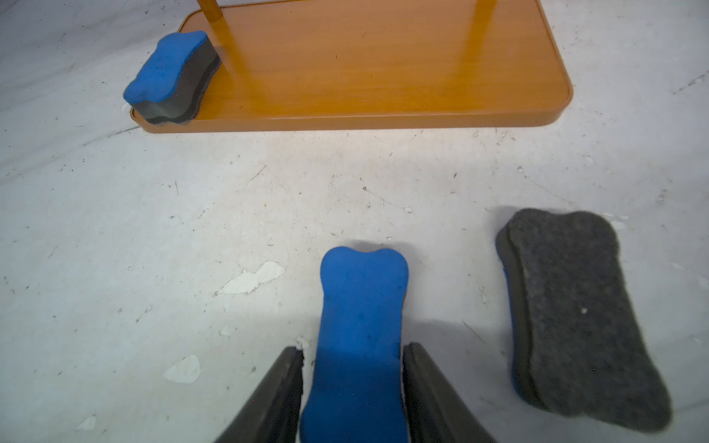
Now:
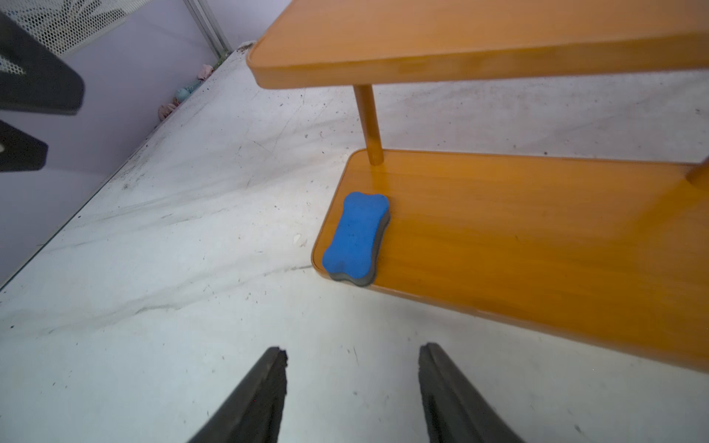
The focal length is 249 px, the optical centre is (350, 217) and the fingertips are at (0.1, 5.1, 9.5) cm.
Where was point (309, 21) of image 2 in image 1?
out of view
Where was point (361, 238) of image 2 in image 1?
[169, 67]
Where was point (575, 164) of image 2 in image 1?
out of view
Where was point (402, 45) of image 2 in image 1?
out of view
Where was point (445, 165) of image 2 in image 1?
[282, 11]
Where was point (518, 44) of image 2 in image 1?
out of view
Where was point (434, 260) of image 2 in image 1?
[258, 88]
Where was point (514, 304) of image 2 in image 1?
[324, 106]
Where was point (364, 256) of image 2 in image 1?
[169, 80]
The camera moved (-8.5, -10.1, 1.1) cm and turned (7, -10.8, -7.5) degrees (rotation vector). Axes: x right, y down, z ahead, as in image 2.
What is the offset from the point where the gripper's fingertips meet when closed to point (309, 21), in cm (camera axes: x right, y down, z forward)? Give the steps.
Match in image 1: out of view, so can't triangulate
Depth by eye ~ 13.6 cm
Right of the camera ~ -2.2 cm
Down from the camera ~ -10.0 cm
Offset = (right, down, depth) - fingertips = (-2.2, -10.0, 13.6) - (0.1, 5.1, 9.5) = (-2.3, -15.1, 4.1) cm
Would closing now pinch that exact spot? no
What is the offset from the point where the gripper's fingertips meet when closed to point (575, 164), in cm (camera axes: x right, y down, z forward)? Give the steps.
Match in image 1: out of view, so can't triangulate
Depth by eye ~ 20.6 cm
Right of the camera ~ 18.7 cm
Down from the camera ~ -4.1 cm
Offset = (right, down, depth) - fingertips = (18.7, -4.1, 20.6) - (0.1, 5.1, 9.5) = (18.6, -9.2, 11.1) cm
Would closing now pinch that exact spot? no
